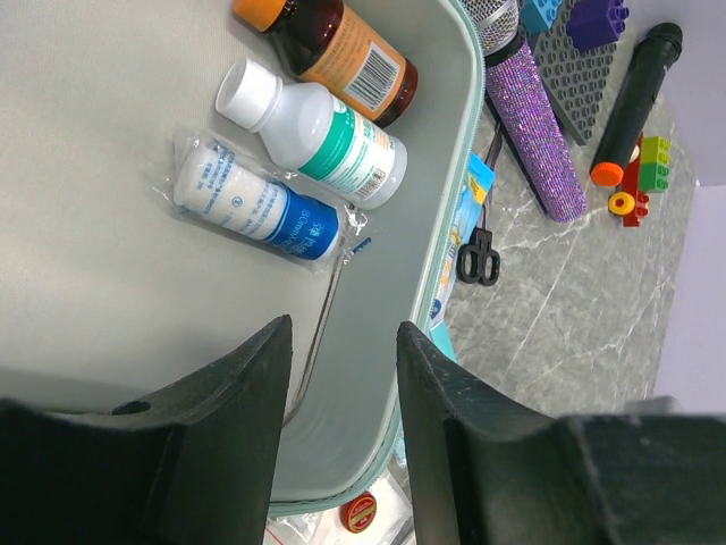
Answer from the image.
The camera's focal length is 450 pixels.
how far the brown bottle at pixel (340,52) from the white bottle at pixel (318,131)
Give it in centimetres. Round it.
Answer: Roughly 4 cm.
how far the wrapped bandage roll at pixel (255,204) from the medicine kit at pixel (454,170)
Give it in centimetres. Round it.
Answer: Roughly 10 cm.
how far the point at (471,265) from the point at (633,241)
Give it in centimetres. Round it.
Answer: Roughly 37 cm.
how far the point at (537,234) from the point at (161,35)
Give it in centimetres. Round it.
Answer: Roughly 37 cm.
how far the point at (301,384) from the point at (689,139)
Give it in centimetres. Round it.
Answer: Roughly 79 cm.
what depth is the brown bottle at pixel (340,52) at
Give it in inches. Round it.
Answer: Roughly 9 in from the viewpoint.
